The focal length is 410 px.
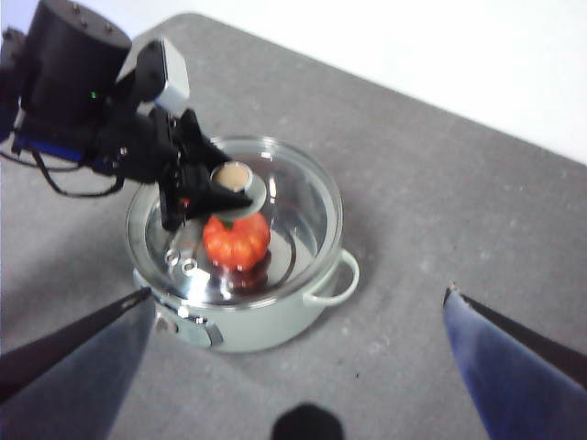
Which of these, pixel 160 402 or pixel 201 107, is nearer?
pixel 160 402

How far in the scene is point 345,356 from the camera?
507 millimetres

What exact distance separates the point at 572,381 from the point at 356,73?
847mm

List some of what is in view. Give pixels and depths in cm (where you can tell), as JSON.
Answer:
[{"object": "orange-red pumpkin", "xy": [237, 240], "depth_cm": 48.2}, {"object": "pot", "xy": [265, 320], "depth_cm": 42.5}, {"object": "glass lid", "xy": [303, 202]}]

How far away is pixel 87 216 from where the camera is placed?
62.4 cm

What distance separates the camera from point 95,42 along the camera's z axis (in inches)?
10.91

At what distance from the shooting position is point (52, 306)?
21.13 inches

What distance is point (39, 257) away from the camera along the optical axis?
0.58m

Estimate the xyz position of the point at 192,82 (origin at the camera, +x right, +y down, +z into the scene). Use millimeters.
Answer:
(-216, -271, 826)

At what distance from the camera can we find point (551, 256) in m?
0.60

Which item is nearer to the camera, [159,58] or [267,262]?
[159,58]

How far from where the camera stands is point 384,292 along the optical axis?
0.56 metres

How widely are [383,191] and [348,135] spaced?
13.9 centimetres

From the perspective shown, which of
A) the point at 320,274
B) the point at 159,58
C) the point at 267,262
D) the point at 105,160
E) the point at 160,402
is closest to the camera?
the point at 159,58

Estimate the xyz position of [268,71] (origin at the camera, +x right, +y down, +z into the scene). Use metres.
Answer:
(-0.067, -0.304, 0.856)

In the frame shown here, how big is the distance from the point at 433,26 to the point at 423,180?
26.1 centimetres

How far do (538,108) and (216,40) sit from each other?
2.169ft

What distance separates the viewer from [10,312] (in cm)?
53.0
